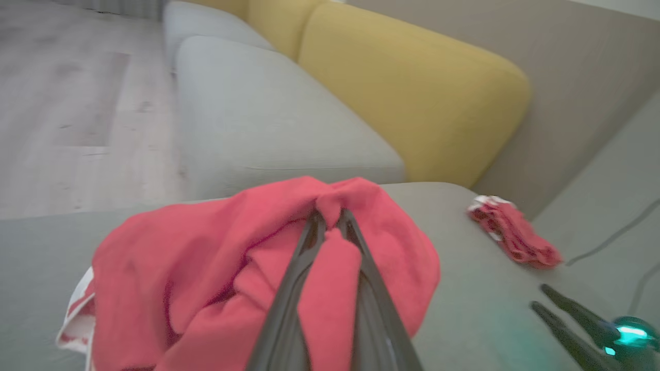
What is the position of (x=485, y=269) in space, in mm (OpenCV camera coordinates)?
(249, 114, 397)

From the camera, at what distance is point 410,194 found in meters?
0.53

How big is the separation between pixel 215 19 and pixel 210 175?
1559mm

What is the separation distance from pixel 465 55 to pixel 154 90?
1.50 meters

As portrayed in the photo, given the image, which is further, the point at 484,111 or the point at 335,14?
the point at 335,14

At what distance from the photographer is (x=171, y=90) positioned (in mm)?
1390

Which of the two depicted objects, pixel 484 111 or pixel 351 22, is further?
pixel 351 22

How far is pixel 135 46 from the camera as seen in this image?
1780 millimetres

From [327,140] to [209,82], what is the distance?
16.25 inches

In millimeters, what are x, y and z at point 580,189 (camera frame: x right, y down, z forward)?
(867, -31, 833)

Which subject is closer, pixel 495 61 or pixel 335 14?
pixel 495 61

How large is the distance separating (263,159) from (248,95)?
29.5cm

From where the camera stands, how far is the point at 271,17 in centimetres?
169.4

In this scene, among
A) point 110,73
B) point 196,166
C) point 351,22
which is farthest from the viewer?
point 110,73

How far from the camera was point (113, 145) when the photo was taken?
912 millimetres

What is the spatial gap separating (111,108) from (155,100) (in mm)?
218

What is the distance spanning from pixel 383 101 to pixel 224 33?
97.9 cm

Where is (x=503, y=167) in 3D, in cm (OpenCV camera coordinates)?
(60.1, -10.8, 85.6)

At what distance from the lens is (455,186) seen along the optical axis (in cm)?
67.1

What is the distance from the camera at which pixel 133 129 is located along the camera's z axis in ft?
3.35

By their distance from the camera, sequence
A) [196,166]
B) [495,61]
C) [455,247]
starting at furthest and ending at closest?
[495,61]
[196,166]
[455,247]

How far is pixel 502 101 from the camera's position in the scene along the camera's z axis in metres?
0.66

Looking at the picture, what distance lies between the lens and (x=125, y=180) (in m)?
0.81
